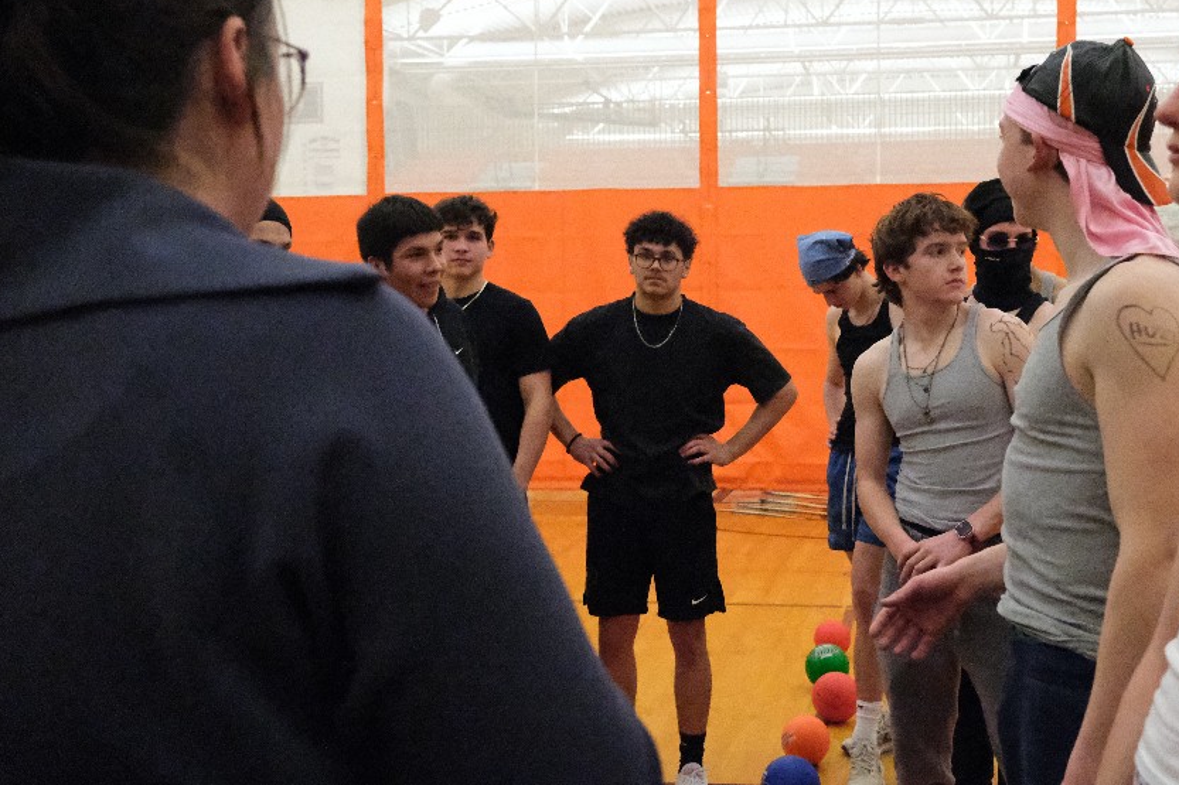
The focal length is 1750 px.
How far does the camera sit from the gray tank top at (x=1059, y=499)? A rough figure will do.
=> about 229 centimetres
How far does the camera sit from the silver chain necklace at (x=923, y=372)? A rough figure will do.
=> about 317 centimetres
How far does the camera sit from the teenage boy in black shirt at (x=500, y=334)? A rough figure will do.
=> about 401 centimetres
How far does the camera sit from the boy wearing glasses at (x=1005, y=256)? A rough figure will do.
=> about 350 centimetres
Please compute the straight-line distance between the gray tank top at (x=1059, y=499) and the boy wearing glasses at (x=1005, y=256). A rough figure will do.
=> about 127 centimetres
